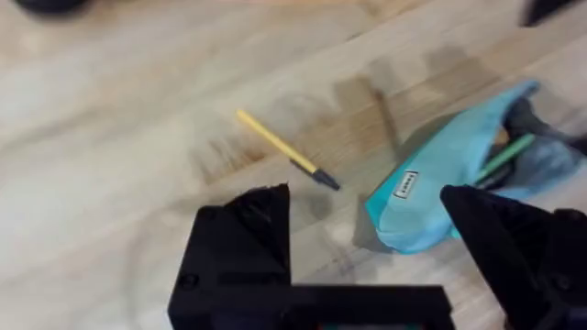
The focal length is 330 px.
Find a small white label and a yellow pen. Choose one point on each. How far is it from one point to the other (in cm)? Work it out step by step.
Small white label: pixel (404, 187), depth ~ 35.0 cm
Yellow pen: pixel (321, 177), depth ~ 37.7 cm
Offset across the image ~ 8.6 cm
Depth offset = 37.7 - 35.0 = 2.7 cm
Distance = sqrt(offset across the image**2 + depth offset**2) = sqrt(8.6**2 + 2.7**2) = 9.0 cm
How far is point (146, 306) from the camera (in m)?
0.336
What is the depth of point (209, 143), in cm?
37.7
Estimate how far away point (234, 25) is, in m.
0.411
